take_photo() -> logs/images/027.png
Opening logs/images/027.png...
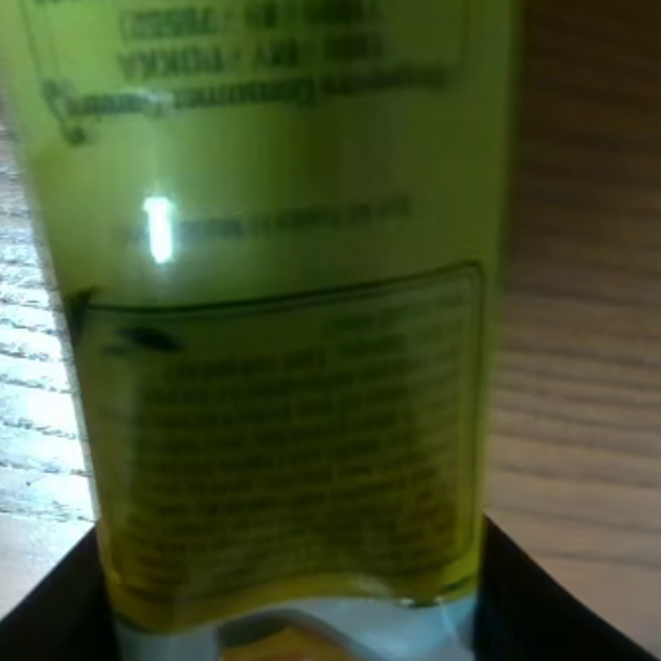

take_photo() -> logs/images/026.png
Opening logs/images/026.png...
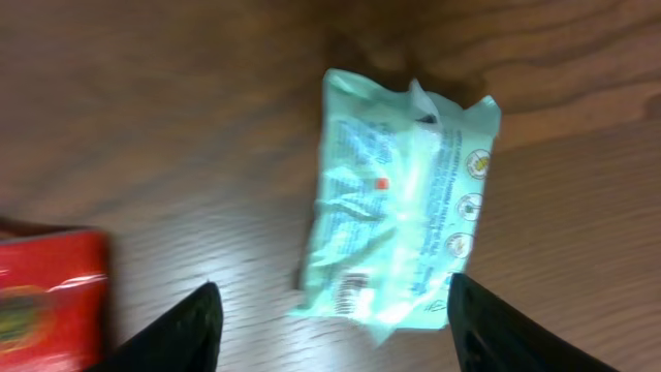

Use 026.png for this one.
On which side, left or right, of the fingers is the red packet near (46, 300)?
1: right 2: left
2
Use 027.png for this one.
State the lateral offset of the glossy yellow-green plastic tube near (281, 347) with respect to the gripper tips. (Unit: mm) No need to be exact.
Right by 1 millimeter.
